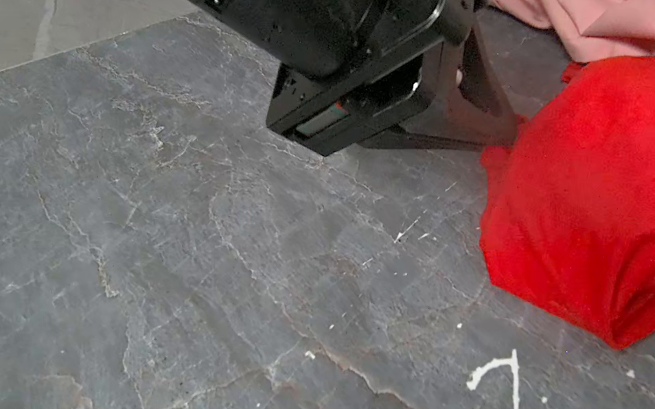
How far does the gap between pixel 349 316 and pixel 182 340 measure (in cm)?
7.3

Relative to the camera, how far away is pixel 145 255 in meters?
0.249

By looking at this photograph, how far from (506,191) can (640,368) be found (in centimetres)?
8.8

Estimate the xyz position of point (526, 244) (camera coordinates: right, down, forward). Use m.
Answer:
(0.085, 0.016, 0.184)

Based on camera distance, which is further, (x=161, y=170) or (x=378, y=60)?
(x=161, y=170)

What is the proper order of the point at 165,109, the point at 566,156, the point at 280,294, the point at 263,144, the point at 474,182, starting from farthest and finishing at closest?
the point at 165,109 > the point at 263,144 > the point at 474,182 > the point at 280,294 > the point at 566,156

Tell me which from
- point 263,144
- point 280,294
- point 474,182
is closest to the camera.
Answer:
point 280,294

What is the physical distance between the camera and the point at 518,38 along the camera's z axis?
31.4 centimetres

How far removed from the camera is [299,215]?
0.247 metres

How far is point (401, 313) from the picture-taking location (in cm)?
20.2

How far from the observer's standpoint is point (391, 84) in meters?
0.164

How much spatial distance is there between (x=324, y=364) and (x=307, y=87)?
0.105 meters

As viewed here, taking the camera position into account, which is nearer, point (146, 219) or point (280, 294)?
point (280, 294)

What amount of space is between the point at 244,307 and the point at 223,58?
0.640ft

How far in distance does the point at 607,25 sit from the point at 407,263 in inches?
6.39

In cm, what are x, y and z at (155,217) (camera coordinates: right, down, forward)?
(-8.8, 0.7, 26.5)

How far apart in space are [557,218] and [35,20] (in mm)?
459

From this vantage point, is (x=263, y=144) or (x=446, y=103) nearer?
(x=446, y=103)

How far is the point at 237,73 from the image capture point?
336mm

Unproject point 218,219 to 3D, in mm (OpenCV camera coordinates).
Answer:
(-54, 8, 256)

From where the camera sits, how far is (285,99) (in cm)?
19.7

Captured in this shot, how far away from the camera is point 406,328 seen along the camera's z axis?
19.7cm

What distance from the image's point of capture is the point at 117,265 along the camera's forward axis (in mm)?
248
